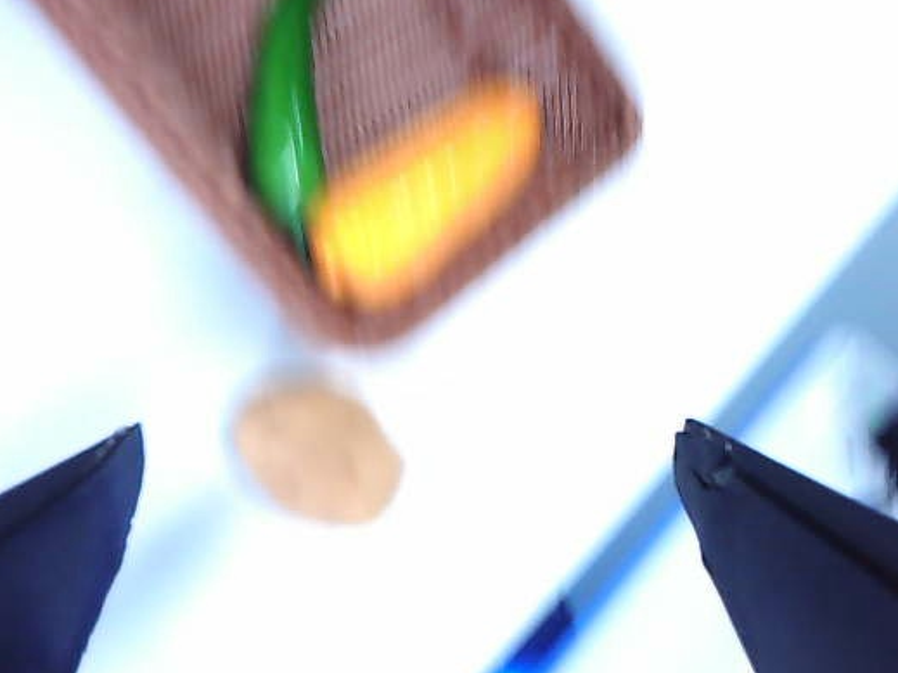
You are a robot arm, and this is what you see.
Going straight from the cucumber located at (289, 99) to the corn located at (428, 194) covers 3.1 in.
The real-world width of the potato is close to 3.4 in.
The estimated depth of the corn from the camera is 14.3 in.
